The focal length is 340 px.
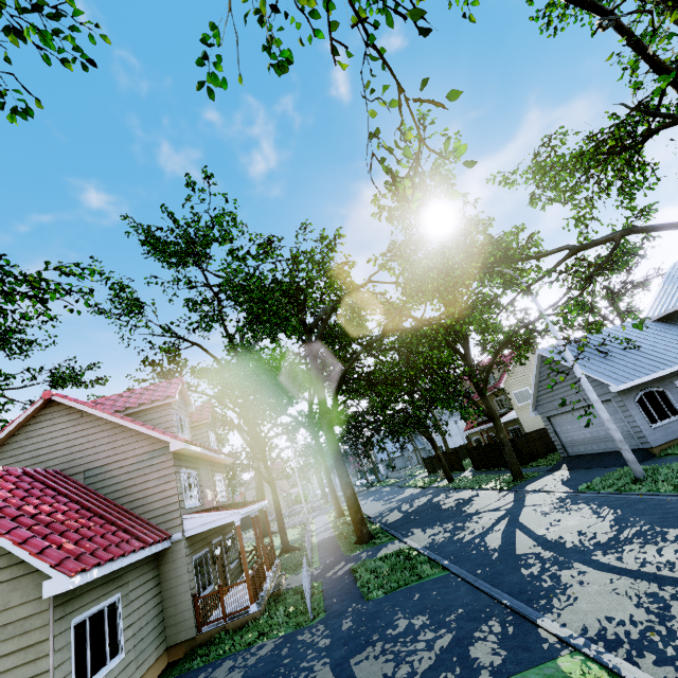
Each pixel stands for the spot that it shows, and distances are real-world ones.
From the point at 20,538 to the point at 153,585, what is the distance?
16.8ft

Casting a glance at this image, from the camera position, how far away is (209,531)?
14.4 metres

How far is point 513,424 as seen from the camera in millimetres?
32844

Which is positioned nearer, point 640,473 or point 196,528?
point 196,528

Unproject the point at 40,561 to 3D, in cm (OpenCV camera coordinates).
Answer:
(-598, 447, 679)

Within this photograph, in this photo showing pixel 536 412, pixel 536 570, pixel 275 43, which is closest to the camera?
pixel 275 43

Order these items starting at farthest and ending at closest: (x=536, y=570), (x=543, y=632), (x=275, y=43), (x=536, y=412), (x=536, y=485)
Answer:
(x=536, y=412) → (x=536, y=485) → (x=536, y=570) → (x=543, y=632) → (x=275, y=43)

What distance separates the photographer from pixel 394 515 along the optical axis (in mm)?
23750

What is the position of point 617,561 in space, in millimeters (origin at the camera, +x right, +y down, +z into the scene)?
(6377, 5113, 7773)

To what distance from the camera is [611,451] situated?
679 inches

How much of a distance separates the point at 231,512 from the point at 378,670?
715cm

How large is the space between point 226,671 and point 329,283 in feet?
51.2

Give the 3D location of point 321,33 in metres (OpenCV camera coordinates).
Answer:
(-0.23, -3.94, 4.37)

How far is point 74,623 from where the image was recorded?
7.19 metres

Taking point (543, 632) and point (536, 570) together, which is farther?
point (536, 570)

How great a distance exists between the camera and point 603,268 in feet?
53.1

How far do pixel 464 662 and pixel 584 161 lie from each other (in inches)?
493

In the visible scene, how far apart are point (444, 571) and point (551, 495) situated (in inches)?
305

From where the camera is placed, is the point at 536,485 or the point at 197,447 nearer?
the point at 197,447

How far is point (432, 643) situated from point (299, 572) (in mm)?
11025

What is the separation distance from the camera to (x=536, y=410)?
2184 cm

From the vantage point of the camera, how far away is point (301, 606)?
11.3 meters

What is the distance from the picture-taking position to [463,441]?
226ft
